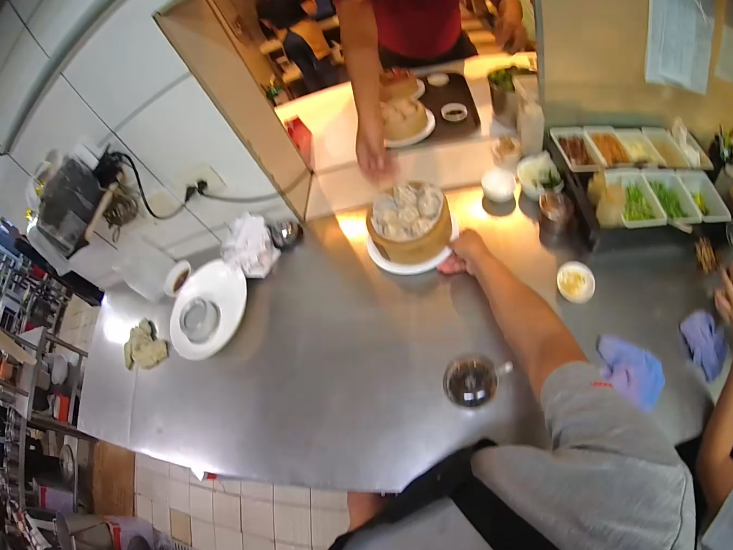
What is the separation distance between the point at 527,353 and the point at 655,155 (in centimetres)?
63.3

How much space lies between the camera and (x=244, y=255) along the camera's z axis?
0.742m

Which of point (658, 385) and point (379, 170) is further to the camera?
point (379, 170)

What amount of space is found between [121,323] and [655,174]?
1591mm

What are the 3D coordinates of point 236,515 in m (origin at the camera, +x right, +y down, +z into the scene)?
(-0.694, 1.210, 1.280)

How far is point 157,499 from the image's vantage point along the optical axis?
1.462 metres

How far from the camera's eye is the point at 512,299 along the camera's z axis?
418 millimetres

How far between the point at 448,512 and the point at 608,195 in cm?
52.3

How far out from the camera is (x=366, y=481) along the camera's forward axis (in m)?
0.514

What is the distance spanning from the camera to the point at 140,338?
806mm

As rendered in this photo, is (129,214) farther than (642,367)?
Yes

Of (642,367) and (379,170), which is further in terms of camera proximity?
(379,170)

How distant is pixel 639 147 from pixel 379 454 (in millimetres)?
882

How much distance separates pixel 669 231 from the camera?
0.498 meters

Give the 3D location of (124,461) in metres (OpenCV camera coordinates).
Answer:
(-1.758, 1.263, 1.614)

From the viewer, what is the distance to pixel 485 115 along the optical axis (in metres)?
0.853

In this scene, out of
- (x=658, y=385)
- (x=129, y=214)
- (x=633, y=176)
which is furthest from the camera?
(x=129, y=214)

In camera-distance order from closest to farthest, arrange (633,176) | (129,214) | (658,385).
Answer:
(658,385), (633,176), (129,214)

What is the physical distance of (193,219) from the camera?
0.784 meters

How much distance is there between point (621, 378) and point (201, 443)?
850 mm

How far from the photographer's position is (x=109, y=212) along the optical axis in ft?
2.196

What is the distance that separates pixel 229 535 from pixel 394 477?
1447 mm

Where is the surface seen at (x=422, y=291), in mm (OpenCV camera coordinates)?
(106, 31, 622)
